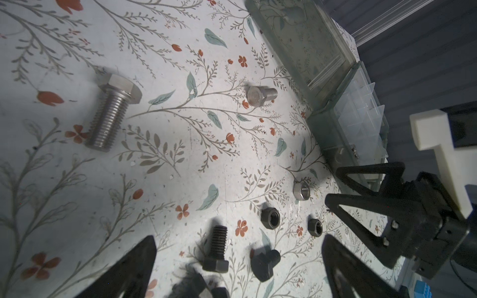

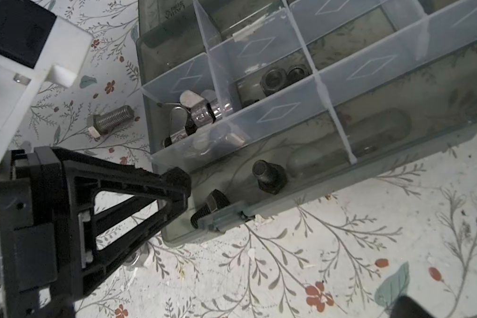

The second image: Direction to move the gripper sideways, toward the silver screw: left.
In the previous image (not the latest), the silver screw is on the left.
